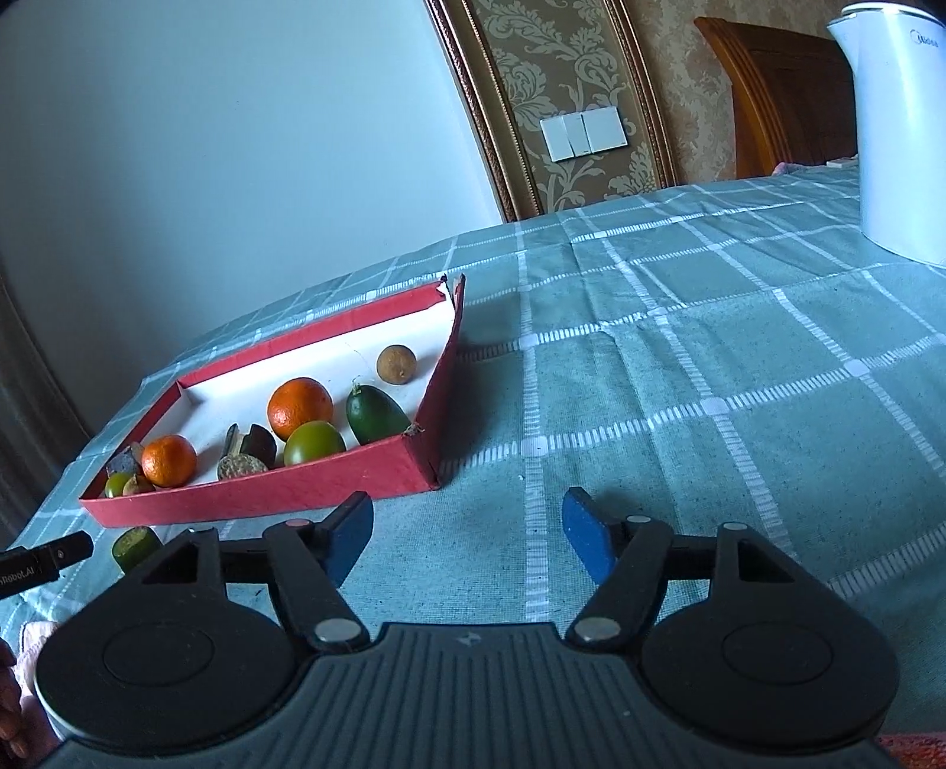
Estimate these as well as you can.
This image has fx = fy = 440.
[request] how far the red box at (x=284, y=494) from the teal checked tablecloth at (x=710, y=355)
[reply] I get 0.238 m.
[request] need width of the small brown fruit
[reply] It measures about 0.027 m.
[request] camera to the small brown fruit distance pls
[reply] Its depth is about 0.284 m.
